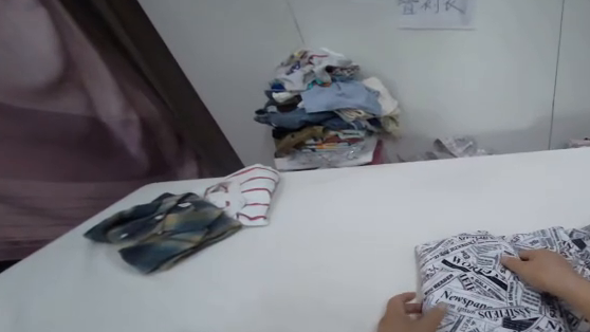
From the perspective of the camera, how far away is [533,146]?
1.330 meters

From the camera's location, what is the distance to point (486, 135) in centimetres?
139.4

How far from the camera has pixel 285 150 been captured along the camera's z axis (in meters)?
1.390

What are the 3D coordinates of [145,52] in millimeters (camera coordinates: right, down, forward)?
(-598, -667, 2118)

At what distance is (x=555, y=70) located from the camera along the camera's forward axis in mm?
1215

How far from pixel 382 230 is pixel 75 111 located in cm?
138.4

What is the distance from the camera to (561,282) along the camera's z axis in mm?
282

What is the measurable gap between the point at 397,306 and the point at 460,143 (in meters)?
1.293

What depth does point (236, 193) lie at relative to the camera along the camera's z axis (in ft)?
3.142

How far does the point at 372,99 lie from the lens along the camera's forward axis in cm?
128.8

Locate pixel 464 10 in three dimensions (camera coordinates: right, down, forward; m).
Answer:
(0.597, -0.772, 1.203)

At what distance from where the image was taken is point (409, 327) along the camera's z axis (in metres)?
0.324

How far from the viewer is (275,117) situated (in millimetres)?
1400

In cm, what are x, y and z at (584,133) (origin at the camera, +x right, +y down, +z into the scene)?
(131.6, -26.0, 124.3)
